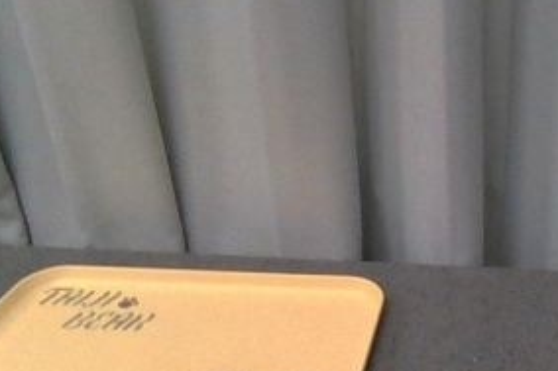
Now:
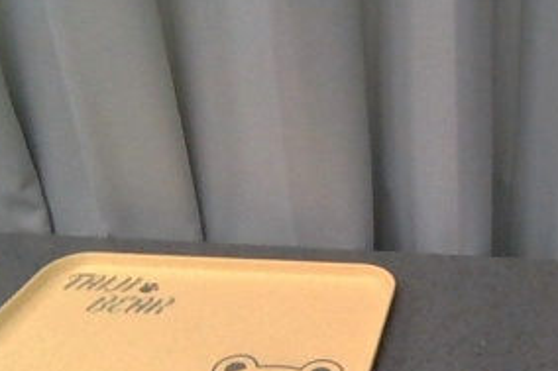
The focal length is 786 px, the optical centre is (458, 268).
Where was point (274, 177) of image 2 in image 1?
[257, 186]
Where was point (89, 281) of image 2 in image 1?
[66, 296]
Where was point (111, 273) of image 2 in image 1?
[88, 287]
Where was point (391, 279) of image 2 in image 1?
[379, 292]
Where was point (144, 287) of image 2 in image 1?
[123, 302]
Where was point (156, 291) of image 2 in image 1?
[135, 306]
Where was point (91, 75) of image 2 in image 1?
[65, 82]
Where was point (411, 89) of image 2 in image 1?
[399, 95]
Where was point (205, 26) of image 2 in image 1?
[184, 31]
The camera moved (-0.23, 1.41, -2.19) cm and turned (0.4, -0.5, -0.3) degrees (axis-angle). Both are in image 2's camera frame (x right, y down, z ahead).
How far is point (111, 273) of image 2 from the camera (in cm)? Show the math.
Same point in image 1: (88, 287)
Lens distortion: small
Corrected for the turn = (88, 287) rotated by (-0.4, 0.5, 0.3) degrees = (96, 290)
Parallax in y = 290 − 273 = 17 px
Pixels from centre = 290 − 268 = 22 px
Depth = (focal length × move down − pixels from centre × move ahead) / parallax = (786 × 1.41 − 22 × (-2.19)) / 17 = (1108.26 − (-48.18)) / 17 = 1156.44 / 17 = 68.0 cm
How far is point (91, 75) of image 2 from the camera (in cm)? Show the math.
Same point in image 1: (65, 82)
Lens distortion: small
Corrected for the turn = (65, 82) rotated by (-0.4, 0.5, 0.3) degrees = (75, 87)
Parallax in x = 75 − 91 = -16 px
Pixels from centre = 75 − 458 = -383 px
Depth = (focal length × move right − pixels from centre × move ahead) / parallax = (786 × (-0.23) − (-383) × (-2.19)) / (-16) = (-180.78 − 838.77) / (-16) = -1019.55 / (-16) = 63.7 cm
